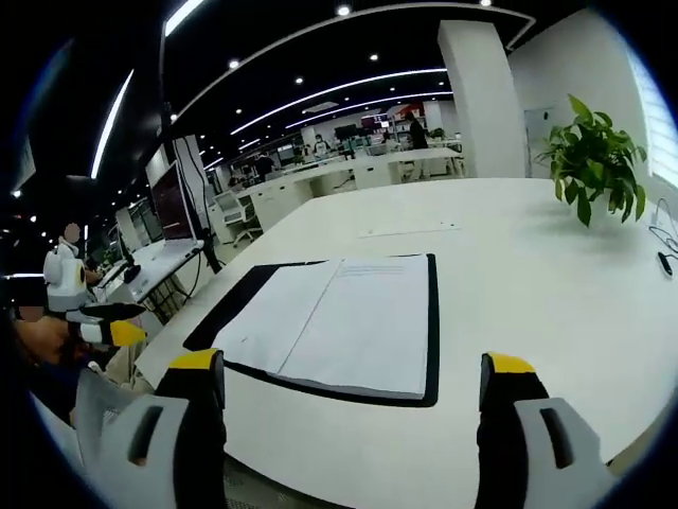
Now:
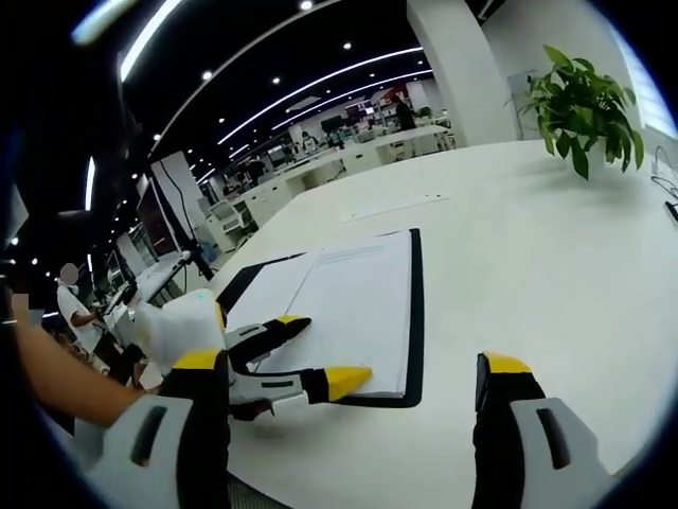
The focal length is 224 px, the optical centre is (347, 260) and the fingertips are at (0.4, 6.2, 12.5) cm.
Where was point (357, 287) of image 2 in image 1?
[378, 302]
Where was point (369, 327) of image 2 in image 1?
[390, 338]
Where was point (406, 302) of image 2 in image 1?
[424, 320]
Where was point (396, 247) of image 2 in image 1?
[415, 270]
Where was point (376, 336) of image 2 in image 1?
[397, 347]
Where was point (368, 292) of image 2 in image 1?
[389, 307]
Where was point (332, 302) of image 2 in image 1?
[353, 312]
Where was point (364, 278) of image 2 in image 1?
[385, 294]
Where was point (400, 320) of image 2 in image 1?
[420, 335]
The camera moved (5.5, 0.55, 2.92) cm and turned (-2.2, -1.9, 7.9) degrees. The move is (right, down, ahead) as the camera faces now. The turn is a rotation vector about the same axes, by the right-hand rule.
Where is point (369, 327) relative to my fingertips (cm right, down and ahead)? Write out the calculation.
Match in image 1: (390, 338)
Lens distortion: too large to triangulate
Depth by eye ≈ 24.9 cm
Right of the camera ≈ 2.5 cm
Down from the camera ≈ 7.7 cm
From the fingertips = (right, down, depth) − fingertips = (2.5, 7.7, 24.9) − (0.4, 6.2, 12.5) = (2.1, 1.5, 12.4) cm
Between the fingers? no
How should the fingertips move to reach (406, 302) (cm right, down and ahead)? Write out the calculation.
Match in image 1: (424, 320)
Lens distortion: too large to triangulate
Depth by eye ≈ 25.8 cm
Right of the camera ≈ 7.0 cm
Down from the camera ≈ 5.1 cm
From the fingertips = (right, down, depth) − fingertips = (7.0, 5.1, 25.8) − (0.4, 6.2, 12.5) = (6.6, -1.1, 13.3) cm
Between the fingers? no
